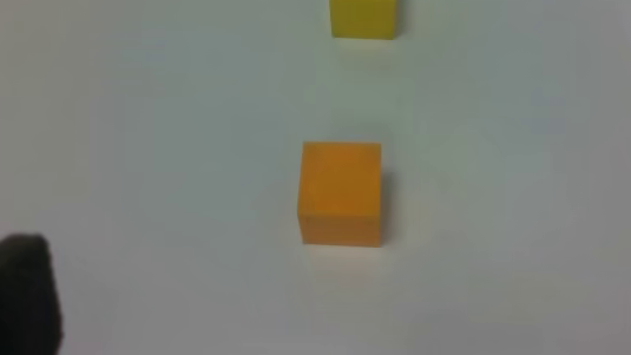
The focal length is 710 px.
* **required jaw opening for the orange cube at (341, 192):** 41 mm.
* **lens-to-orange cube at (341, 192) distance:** 350 mm.
